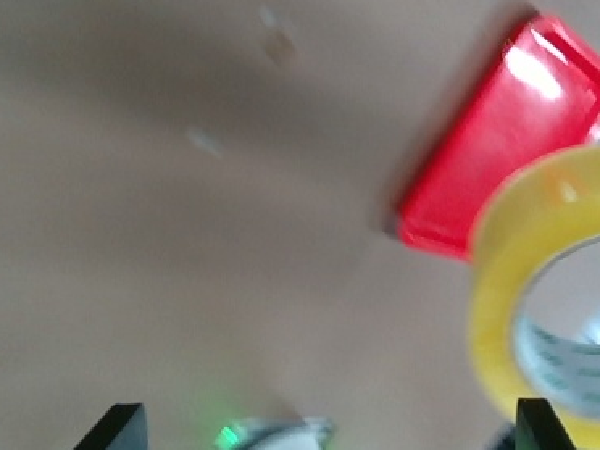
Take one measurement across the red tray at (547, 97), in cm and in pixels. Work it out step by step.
Physical span ~ 33.8 cm
Edges: (441, 254), (584, 42)
Apparent span = sqrt((584 - 441)**2 + (254 - 42)**2) = 256 px
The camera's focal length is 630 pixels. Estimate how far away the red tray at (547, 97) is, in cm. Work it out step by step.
Distance = focal length * physical span / apparent span = 630 * 33.8 / 256 = 83.2 cm
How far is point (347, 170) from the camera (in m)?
0.722
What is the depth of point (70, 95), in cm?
50.3
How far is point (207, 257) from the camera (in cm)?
67.4
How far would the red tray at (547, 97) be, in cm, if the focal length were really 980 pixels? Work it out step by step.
Distance = focal length * physical span / apparent span = 980 * 33.8 / 256 = 129.4 cm
